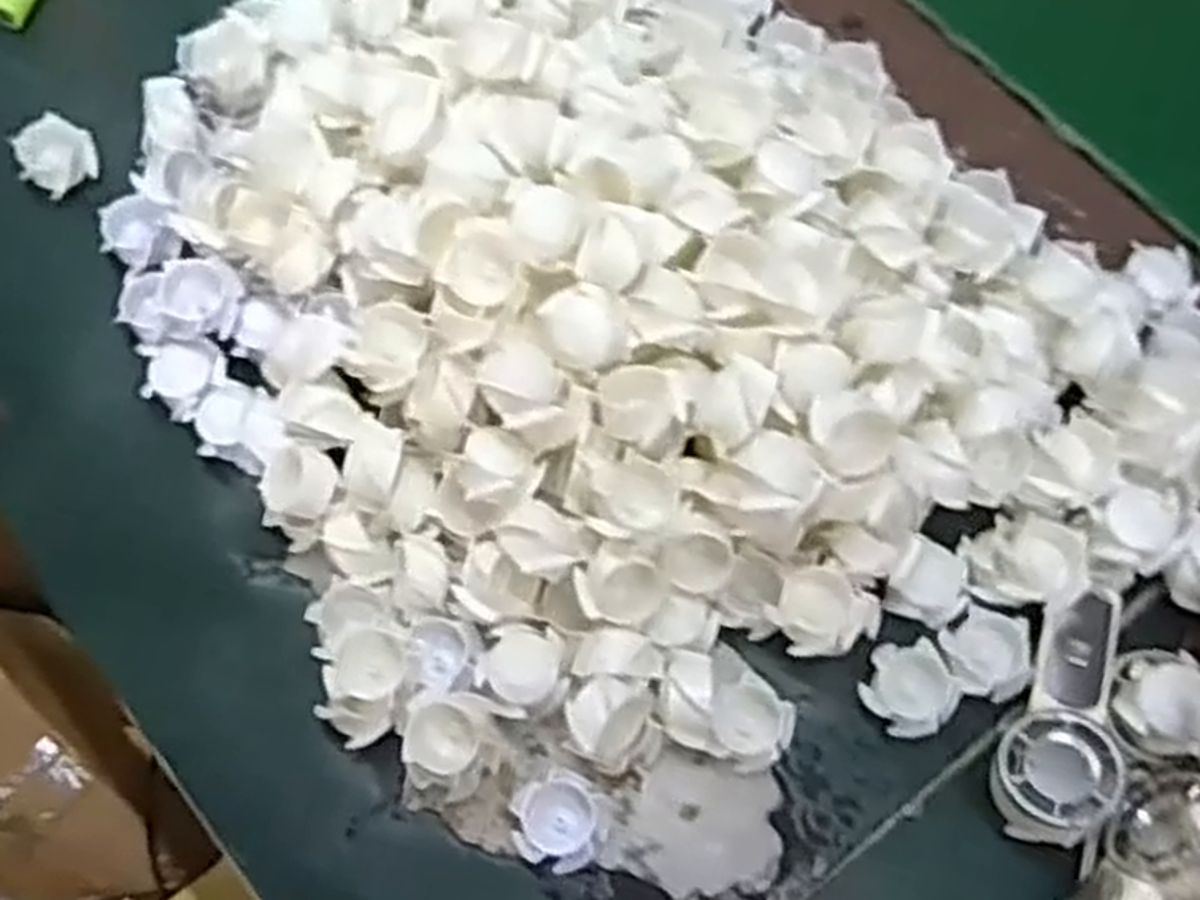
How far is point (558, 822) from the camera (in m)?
0.41
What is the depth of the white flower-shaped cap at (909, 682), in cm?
43.0
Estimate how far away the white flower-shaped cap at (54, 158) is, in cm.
51.3
